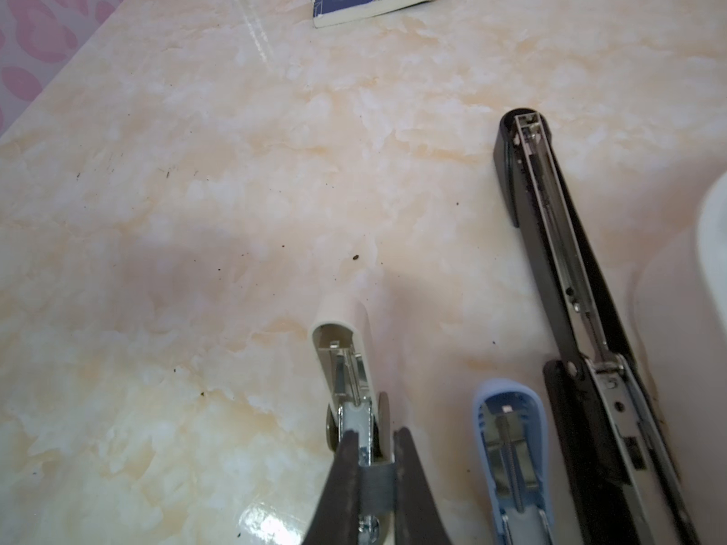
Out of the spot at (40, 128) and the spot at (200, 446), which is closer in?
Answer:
The spot at (200, 446)
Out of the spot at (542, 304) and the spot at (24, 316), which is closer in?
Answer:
The spot at (542, 304)
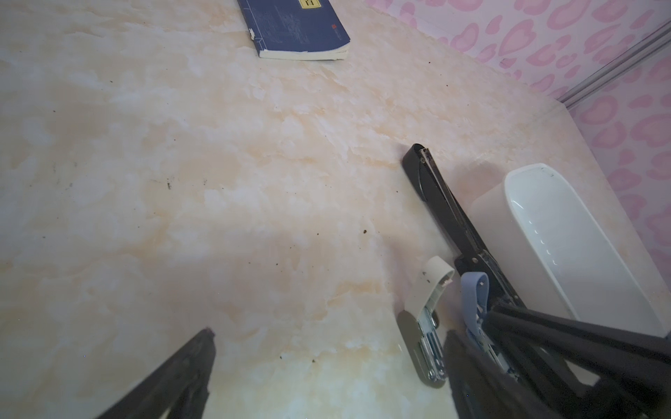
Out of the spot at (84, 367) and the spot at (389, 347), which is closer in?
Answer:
The spot at (84, 367)
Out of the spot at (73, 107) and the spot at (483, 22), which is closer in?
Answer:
The spot at (73, 107)
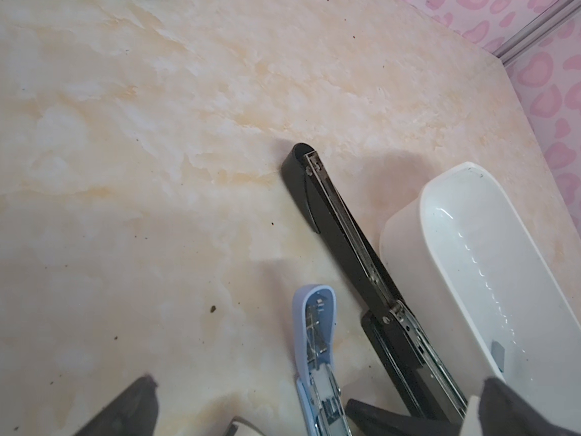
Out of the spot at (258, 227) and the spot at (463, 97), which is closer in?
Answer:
The spot at (258, 227)
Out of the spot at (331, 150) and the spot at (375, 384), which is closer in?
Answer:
The spot at (375, 384)
